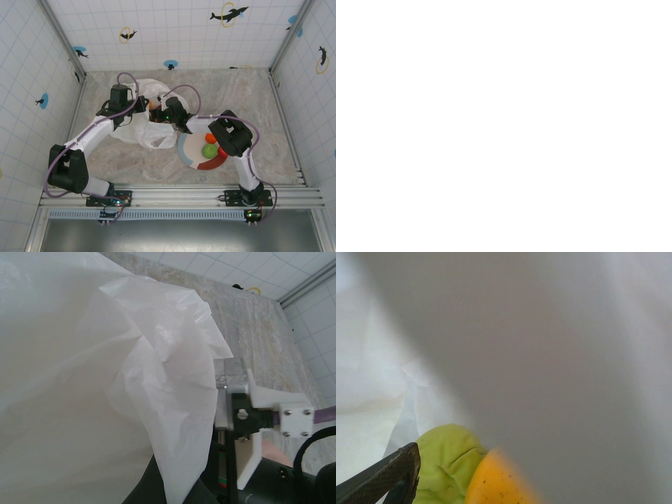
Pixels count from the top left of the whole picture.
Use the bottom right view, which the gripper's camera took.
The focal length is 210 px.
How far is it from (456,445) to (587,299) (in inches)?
8.93

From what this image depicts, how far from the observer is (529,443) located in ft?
0.59

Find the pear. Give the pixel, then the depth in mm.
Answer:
(444, 462), 139 mm

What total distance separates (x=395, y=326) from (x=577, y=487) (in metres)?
0.33

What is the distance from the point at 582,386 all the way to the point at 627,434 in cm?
5.5

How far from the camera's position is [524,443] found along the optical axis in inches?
7.12

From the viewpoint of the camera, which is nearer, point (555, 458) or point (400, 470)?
point (400, 470)

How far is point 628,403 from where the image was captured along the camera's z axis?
0.530 feet

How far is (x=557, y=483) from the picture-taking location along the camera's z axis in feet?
0.50

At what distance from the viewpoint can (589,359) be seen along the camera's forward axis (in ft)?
0.66

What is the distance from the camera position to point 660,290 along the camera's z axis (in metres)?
0.21

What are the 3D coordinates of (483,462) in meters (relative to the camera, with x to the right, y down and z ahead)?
(-0.015, 0.057, 0.139)

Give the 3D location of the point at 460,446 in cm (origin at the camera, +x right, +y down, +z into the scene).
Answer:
(-3.3, 5.0, 14.9)

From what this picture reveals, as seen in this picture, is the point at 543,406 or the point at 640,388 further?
the point at 543,406

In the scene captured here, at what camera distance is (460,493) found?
0.13 meters

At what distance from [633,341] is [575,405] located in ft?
0.27

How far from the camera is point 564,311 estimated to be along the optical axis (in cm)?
25.8

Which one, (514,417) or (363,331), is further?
(363,331)
